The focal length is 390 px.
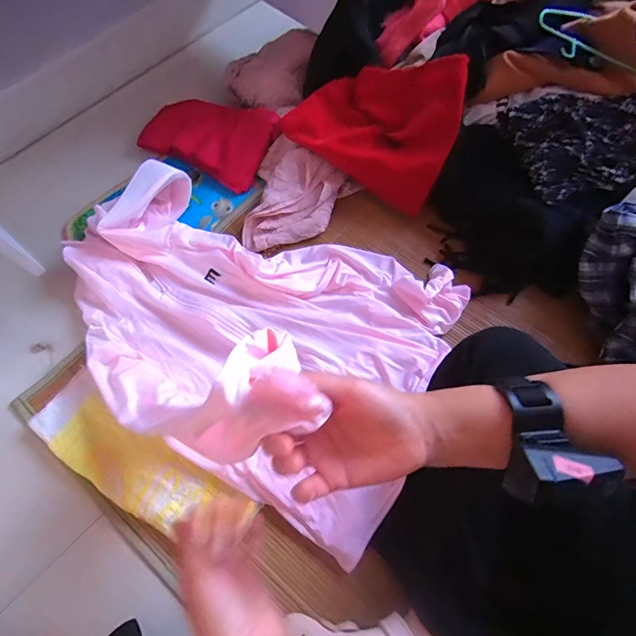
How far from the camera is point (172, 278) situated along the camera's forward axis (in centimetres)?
63.6

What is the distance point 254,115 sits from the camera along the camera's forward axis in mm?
699

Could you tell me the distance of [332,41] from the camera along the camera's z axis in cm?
64.4

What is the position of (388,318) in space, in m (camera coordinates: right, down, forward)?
(0.106, 0.001, 0.595)

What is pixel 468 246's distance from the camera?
64.2 cm

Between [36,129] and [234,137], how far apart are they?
0.891 meters

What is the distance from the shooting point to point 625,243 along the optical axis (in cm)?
53.4

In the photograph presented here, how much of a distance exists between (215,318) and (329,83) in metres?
0.440

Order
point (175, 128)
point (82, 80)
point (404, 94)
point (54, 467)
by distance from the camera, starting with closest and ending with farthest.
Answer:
point (54, 467) → point (404, 94) → point (175, 128) → point (82, 80)

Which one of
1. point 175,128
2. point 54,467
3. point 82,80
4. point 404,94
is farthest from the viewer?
point 82,80

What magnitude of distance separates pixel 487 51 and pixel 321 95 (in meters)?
0.267

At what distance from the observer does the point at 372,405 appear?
0.278 m

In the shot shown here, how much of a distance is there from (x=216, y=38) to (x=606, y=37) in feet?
2.646

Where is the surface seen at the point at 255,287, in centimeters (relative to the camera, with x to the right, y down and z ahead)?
(-9.6, -4.7, 61.1)

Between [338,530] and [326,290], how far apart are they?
0.336 metres

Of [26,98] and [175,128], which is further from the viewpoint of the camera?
[26,98]

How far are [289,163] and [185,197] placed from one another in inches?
7.44

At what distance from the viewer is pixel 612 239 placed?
0.535 meters

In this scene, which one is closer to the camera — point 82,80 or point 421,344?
point 421,344

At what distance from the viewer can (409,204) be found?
670 millimetres

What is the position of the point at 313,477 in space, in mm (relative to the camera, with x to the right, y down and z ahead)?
(-3, 116, 286)

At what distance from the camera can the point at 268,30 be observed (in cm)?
84.0

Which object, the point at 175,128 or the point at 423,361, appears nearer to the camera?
the point at 423,361
